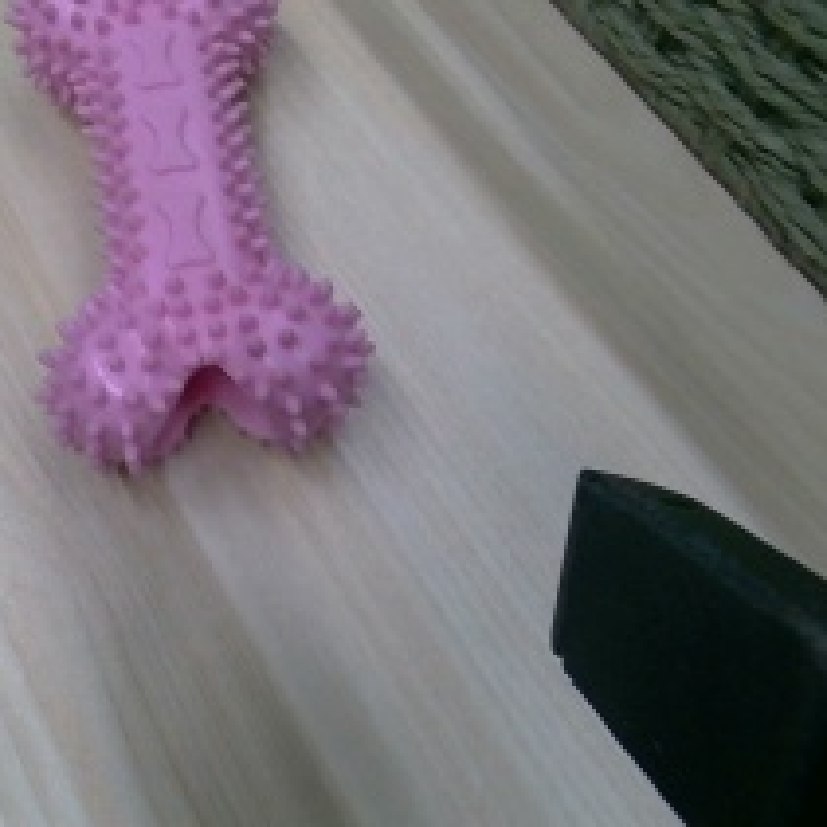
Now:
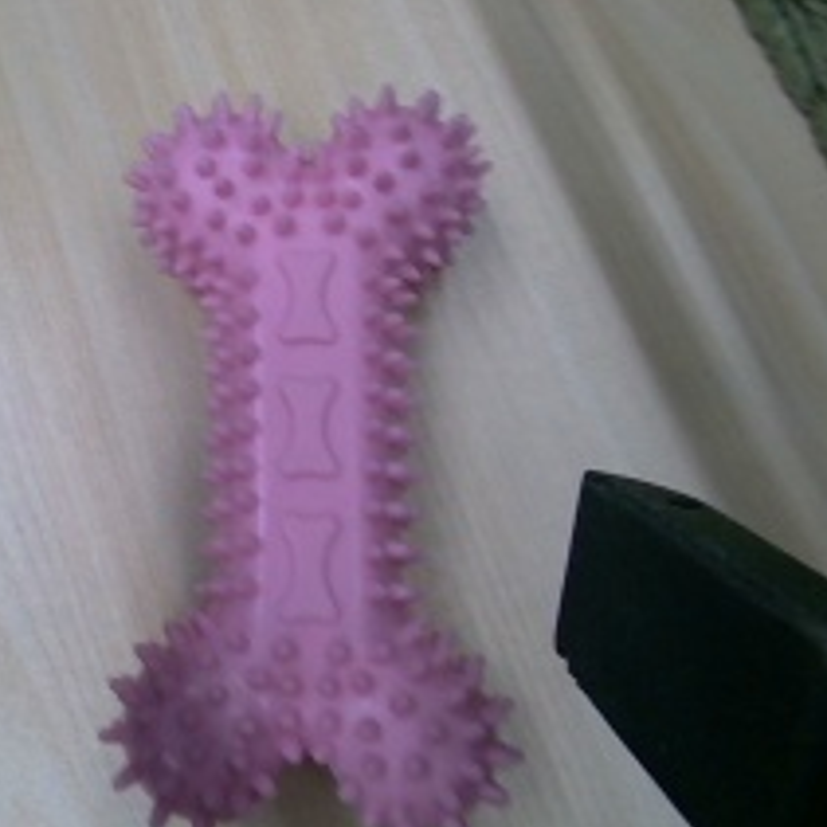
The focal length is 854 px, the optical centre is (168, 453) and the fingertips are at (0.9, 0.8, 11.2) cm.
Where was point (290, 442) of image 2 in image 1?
[157, 151]
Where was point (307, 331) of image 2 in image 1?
[159, 78]
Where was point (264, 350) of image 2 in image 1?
[128, 98]
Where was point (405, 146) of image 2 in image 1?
out of view
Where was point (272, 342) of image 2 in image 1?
[133, 91]
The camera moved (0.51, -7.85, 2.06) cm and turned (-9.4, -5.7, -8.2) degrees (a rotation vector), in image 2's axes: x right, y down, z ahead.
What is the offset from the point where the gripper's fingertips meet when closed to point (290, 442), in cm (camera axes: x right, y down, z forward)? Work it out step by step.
Match in image 1: (157, 151)
Lens distortion: small
Without the rotation = (157, 151) rotated by (9.4, 5.7, 8.2) degrees = (302, -12)
Parallax in y = -12 - 442 = -454 px
Pixels from centre = -12 - 453 = -465 px
Depth = (focal length · move down - pixels from centre · move ahead) / parallax = (854 · (-7.85) - (-465) · 2.06) / (-454) = (-6703.9 - (-957.9)) / (-454) = -5746 / (-454) = 12.7 cm
Right of the camera = (x - centre x) · depth / focal length = (290 - 168) · 12.7 / 854 = 1.8 cm
Down from the camera = (y - centre y) · depth / focal length = (442 - 453) · 12.7 / 854 = -0.2 cm
Offset = (right, down, depth) - fingertips = (1.8, -0.2, 12.7) - (0.9, 0.8, 11.2) = (0.9, -1.0, 1.5) cm
Between the fingers? no
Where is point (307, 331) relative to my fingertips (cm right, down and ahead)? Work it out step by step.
Match in image 1: (159, 78)
Lens distortion: small
Without the rotation = (159, 78) rotated by (9.4, 5.7, 8.2) degrees = (317, -98)
Parallax in y = -98 - 331 = -429 px
Pixels from centre = -98 - 453 = -551 px
Depth = (focal length · move down - pixels from centre · move ahead) / parallax = (854 · (-7.85) - (-551) · 2.06) / (-429) = (-6703.9 - (-1135.06)) / (-429) = -5568.84 / (-429) = 13.0 cm
Right of the camera = (x - centre x) · depth / focal length = (307 - 168) · 13.0 / 854 = 2.1 cm
Down from the camera = (y - centre y) · depth / focal length = (331 - 453) · 13.0 / 854 = -1.9 cm
Offset = (right, down, depth) - fingertips = (2.1, -1.9, 13.0) - (0.9, 0.8, 11.2) = (1.2, -2.7, 1.8) cm
Between the fingers? no
